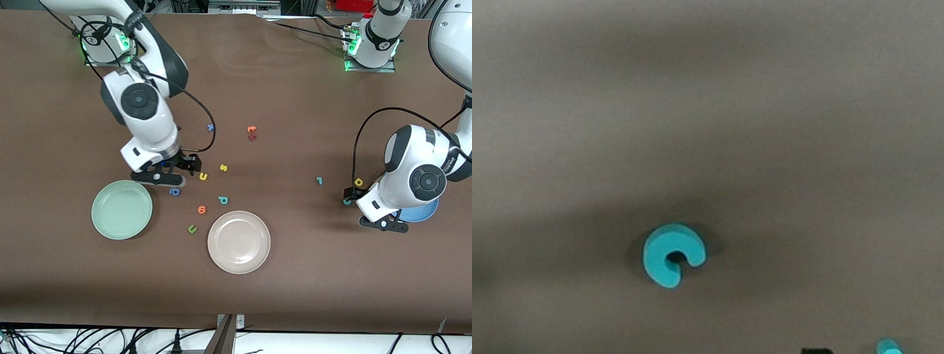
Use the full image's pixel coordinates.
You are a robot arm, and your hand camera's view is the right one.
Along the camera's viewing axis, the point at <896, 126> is 25.6 centimetres out.
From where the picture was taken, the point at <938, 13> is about 24.2 centimetres away.
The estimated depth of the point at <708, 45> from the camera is 23.9 centimetres.
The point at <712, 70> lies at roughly 24.2 centimetres from the camera.
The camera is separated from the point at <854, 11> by 23.9 centimetres.
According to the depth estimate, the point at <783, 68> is 24.4 centimetres from the camera.
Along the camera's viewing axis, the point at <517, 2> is 22.7 centimetres out.
